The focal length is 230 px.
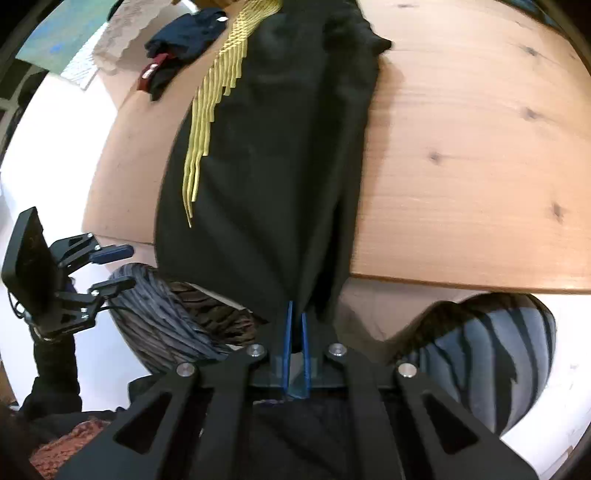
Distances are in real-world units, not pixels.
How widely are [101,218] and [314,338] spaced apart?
1.947 ft

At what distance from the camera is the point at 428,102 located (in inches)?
4.53

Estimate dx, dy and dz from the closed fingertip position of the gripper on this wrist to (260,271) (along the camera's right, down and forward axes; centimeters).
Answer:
(-2.3, -2.0, 1.6)

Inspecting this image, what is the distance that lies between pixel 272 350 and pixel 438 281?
9.2 cm

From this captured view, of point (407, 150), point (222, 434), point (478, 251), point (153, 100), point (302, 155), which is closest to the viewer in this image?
point (222, 434)

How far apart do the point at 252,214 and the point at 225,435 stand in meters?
0.14

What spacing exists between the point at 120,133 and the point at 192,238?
589 mm

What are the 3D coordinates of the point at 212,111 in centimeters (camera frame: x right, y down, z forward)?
(-8.6, -14.1, 19.8)

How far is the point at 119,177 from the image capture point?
0.37m

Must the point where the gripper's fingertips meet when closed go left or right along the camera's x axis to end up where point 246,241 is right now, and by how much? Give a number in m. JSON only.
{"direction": "left", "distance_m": 0.035}

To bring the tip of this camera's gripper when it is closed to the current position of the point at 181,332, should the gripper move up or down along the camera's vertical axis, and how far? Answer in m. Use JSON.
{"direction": "down", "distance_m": 0.089}

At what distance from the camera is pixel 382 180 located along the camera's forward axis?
12.8 centimetres

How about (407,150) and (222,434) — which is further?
(407,150)

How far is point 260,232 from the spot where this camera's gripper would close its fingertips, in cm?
5.6

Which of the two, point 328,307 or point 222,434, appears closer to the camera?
point 222,434

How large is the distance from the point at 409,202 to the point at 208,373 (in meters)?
0.13

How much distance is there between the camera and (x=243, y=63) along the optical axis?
0.19 metres

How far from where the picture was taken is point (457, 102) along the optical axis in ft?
0.34

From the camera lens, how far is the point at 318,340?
86 millimetres

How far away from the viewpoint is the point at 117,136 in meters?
0.47

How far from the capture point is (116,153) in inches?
16.77

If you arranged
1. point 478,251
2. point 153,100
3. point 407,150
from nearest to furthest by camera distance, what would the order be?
point 478,251
point 407,150
point 153,100

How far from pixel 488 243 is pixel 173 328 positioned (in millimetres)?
363

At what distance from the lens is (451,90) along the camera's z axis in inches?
4.18

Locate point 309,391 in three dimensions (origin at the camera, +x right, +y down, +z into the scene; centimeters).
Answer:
(0.5, 4.7, 6.4)

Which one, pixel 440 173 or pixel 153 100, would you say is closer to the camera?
pixel 440 173

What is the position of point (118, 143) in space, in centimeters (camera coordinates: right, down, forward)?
(-49.1, -28.4, 44.3)
